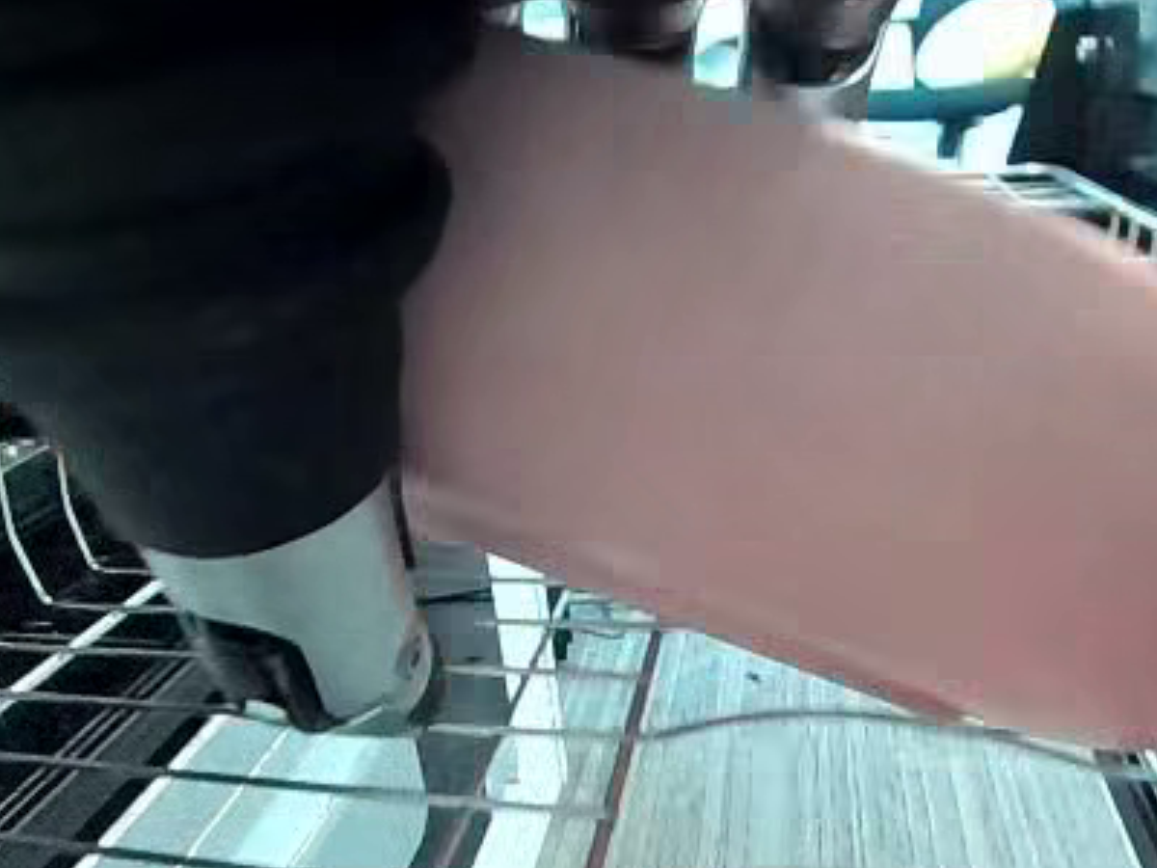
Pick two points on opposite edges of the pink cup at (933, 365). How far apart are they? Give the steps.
Physical size ≈ 4.3 cm
Edges: (824, 673), (994, 196)
Size in pixels = √((994 − 824)² + (673 − 196)²) = 506 px
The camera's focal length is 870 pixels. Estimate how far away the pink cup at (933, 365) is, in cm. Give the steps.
Distance from the camera = focal length × physical size / size in pixels = 870 × 4.3 / 506 = 7.4 cm
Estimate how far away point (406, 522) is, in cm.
7.7
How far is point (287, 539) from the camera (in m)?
0.068
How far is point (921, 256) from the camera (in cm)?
6.4
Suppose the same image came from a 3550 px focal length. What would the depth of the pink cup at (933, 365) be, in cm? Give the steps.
Distance from the camera = focal length × physical size / size in pixels = 3550 × 4.3 / 506 = 30.2 cm
